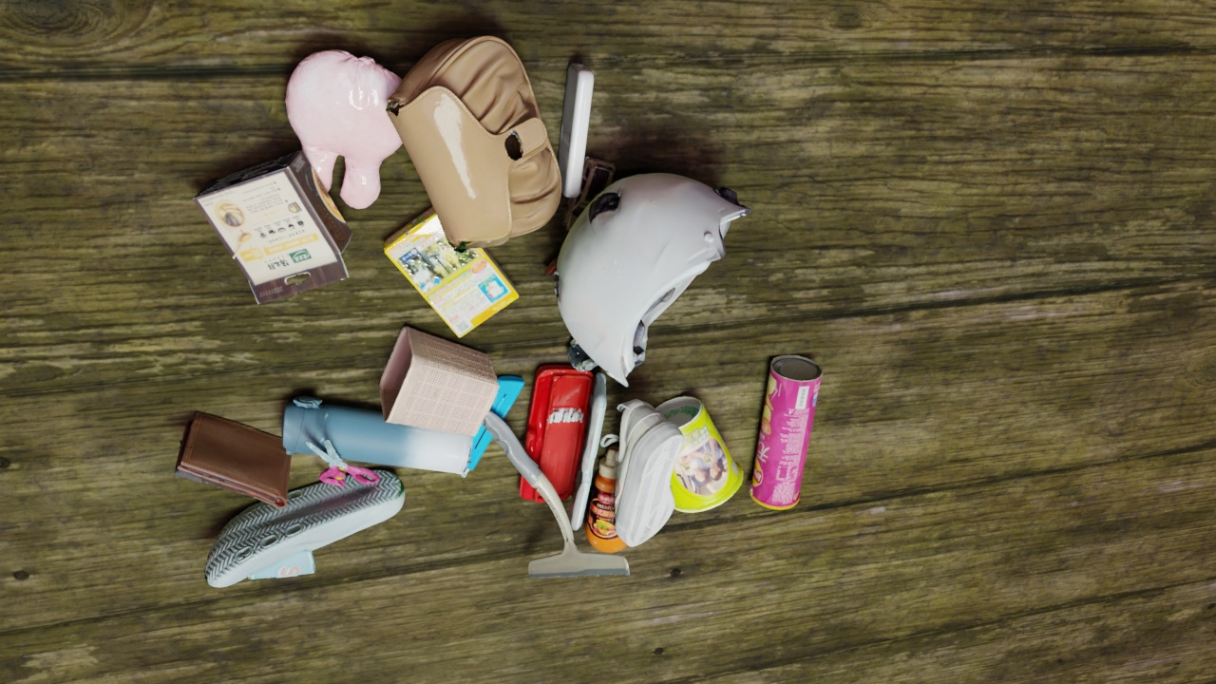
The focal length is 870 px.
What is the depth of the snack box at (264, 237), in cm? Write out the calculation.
Edge pixels: (243, 168), (317, 288)
Actual span across the view ≈ 14.2 cm
Span in pixels = sqrt((317 - 243)^2 + (288 - 168)^2) = 141 px
Distance from the camera = focal length * actual span / span in pixels = 870 * 14.2 / 141 = 87.6 cm
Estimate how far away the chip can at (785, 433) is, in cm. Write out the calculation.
Edge pixels: (799, 355), (773, 509)
Actual span across the view ≈ 21.5 cm
Span in pixels = sqrt((799 - 773)^2 + (509 - 355)^2) = 156 px
Distance from the camera = focal length * actual span / span in pixels = 870 * 21.5 / 156 = 119.9 cm
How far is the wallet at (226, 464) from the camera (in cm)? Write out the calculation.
Edge pixels: (182, 440), (289, 474)
Actual span across the view ≈ 12.6 cm
Span in pixels = sqrt((289 - 182)^2 + (474 - 440)^2) = 112 px
Distance from the camera = focal length * actual span / span in pixels = 870 * 12.6 / 112 = 97.9 cm
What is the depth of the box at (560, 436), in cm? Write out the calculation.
Edge pixels: (602, 372), (572, 528)
Actual span across the view ≈ 20.0 cm
Span in pixels = sqrt((602 - 572)^2 + (528 - 372)^2) = 159 px
Distance from the camera = focal length * actual span / span in pixels = 870 * 20.0 / 159 = 109.4 cm
